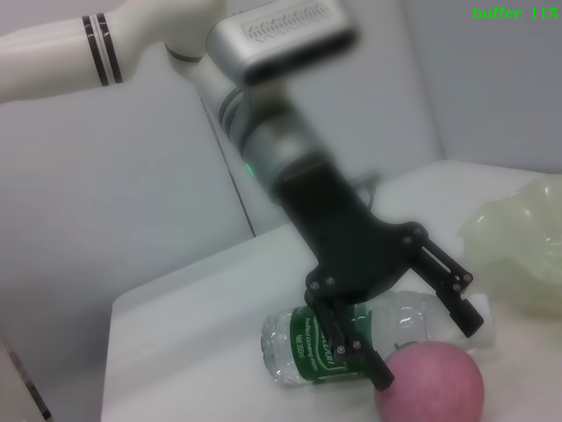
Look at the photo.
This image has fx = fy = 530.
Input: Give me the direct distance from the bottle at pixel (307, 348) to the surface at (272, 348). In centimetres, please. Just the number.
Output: 3.2
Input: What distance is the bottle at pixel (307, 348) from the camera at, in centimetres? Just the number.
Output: 41.1
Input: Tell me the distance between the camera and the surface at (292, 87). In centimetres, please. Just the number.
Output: 86.2
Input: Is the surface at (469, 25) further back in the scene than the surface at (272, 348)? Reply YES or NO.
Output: YES
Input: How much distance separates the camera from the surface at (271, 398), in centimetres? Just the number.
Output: 44.2
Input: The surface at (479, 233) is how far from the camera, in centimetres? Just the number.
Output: 49.5
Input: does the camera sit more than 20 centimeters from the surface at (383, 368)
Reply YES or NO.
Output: YES
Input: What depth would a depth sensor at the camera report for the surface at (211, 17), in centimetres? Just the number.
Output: 43.9
